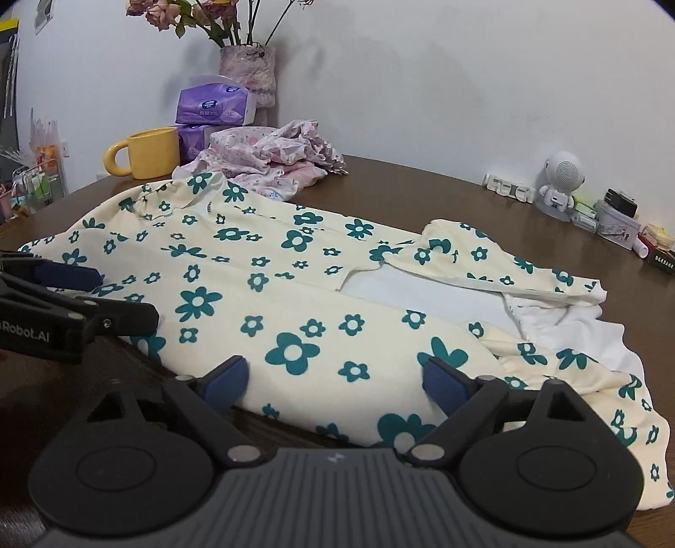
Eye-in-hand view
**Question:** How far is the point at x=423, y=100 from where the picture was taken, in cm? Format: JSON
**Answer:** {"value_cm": 54.5}

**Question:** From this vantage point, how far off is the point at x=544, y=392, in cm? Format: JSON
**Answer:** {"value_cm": 7.5}

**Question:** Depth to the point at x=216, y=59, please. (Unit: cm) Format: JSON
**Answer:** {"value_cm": 62.5}

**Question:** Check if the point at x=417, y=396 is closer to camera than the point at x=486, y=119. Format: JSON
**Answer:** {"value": true}

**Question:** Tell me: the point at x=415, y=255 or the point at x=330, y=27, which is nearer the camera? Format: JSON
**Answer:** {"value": "point at x=415, y=255"}

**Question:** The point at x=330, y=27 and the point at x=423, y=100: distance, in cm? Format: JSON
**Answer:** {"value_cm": 26.4}

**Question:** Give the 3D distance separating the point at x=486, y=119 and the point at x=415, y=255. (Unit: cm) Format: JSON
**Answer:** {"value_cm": 46.1}

